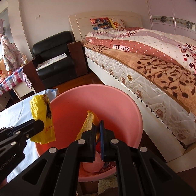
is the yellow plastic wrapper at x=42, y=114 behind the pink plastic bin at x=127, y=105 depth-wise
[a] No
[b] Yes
[a] No
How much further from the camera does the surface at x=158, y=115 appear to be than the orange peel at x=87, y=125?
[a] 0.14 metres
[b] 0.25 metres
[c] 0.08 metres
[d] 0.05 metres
[b] 0.25 metres
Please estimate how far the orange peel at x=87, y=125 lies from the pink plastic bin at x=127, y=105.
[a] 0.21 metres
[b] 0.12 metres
[b] 0.12 metres
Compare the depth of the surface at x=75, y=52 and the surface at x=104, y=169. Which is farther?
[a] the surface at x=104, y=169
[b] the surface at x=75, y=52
[b] the surface at x=75, y=52
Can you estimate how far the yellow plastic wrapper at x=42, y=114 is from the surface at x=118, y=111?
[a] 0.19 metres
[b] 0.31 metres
[a] 0.19 metres
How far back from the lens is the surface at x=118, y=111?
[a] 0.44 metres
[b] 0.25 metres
[b] 0.25 metres
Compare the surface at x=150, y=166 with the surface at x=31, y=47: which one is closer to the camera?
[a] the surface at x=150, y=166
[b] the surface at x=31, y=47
[a] the surface at x=150, y=166
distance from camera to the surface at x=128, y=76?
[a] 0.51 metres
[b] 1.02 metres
[a] 0.51 metres
